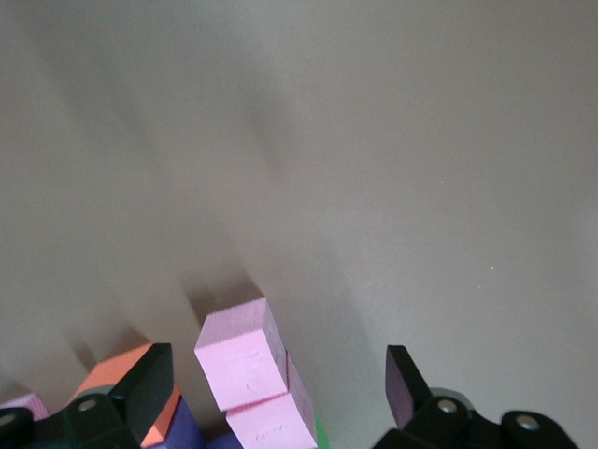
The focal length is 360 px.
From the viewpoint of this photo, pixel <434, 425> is 9.5 cm away.
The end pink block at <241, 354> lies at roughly 28.8 cm from the camera.
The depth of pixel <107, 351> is 34.5 cm.
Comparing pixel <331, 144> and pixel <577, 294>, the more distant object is pixel <577, 294>.
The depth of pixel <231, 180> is 31.2 cm.
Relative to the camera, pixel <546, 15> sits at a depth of 29.5 cm.
